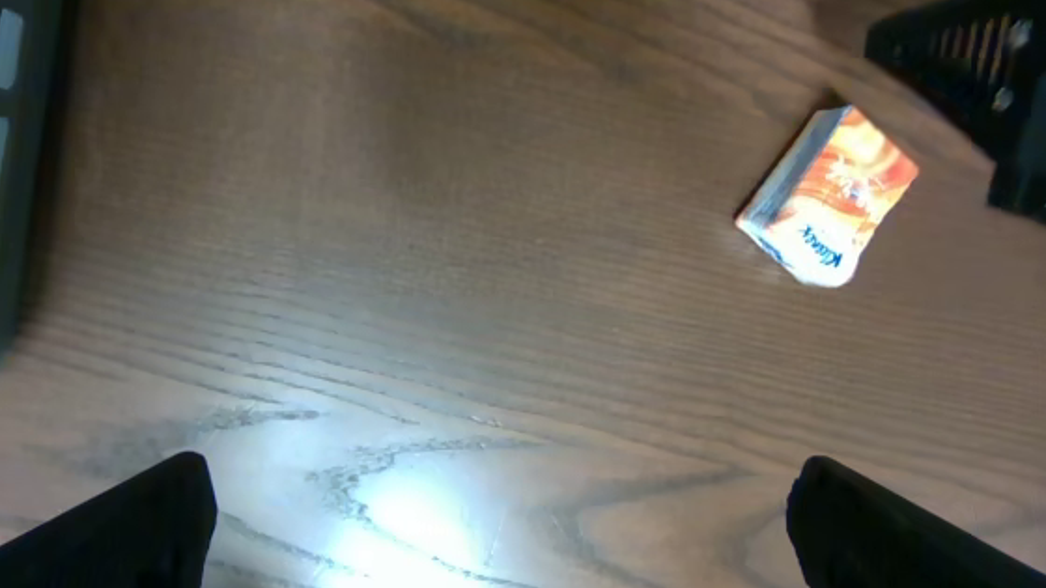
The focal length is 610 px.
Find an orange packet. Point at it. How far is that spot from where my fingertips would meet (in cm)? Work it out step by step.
Where the fingertips would meet: pixel (490, 490), depth ≈ 9.5 cm
Orange packet: pixel (830, 196), depth ≈ 27.7 cm
Ahead = object depth - fingertip depth = 27.7 - 9.5 = 18.2 cm
Right of the fingertips ≈ 15.4 cm
Down from the fingertips ≈ -7.0 cm
Distance = √(ahead² + right² + down²) = √(18.2² + 15.4² + (-7.0)²) = 24.8 cm
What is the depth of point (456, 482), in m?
0.296
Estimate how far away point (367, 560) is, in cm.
29.2
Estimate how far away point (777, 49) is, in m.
0.306
